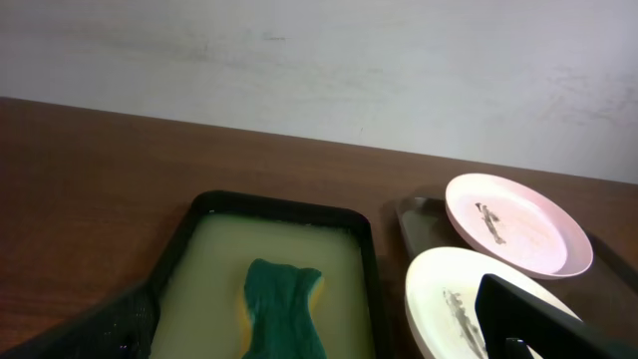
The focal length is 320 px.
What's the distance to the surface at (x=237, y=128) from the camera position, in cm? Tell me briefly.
The camera sees the surface at (x=237, y=128) at a depth of 61.3 centimeters.
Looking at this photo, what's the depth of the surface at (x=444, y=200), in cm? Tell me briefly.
Seen from the camera, the surface at (x=444, y=200) lies at a depth of 48.3 centimeters.
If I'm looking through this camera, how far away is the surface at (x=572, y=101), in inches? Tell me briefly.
The surface at (x=572, y=101) is at a depth of 23.6 inches.
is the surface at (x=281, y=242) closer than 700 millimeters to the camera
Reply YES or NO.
YES.
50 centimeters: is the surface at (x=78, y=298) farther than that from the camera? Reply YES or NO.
NO.
